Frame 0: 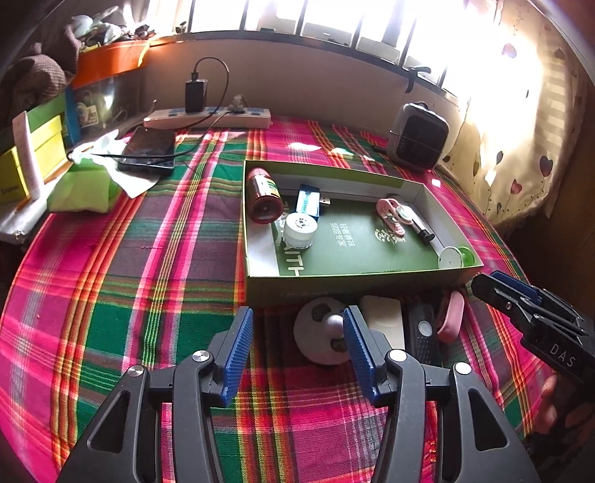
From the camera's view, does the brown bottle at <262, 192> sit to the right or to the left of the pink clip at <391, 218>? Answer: left
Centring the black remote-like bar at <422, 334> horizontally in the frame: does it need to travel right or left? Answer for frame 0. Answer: left
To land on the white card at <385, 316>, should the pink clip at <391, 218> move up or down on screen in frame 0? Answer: down
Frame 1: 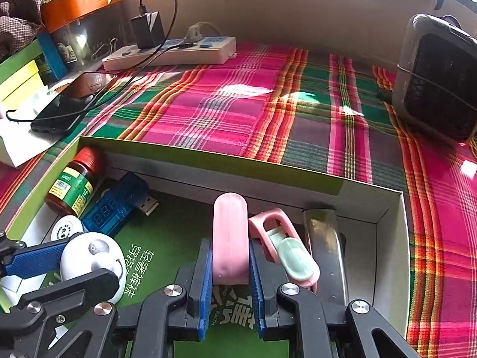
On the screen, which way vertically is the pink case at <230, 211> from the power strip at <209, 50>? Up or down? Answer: down
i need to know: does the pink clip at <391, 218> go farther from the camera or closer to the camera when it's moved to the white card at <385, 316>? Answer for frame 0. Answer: closer
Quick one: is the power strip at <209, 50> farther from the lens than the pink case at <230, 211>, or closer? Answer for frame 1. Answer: farther
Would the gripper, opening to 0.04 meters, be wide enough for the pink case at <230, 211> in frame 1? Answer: Yes.
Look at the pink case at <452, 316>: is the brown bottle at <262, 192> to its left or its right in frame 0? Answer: left
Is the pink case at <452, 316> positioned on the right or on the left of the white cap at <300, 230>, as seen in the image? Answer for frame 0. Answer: right
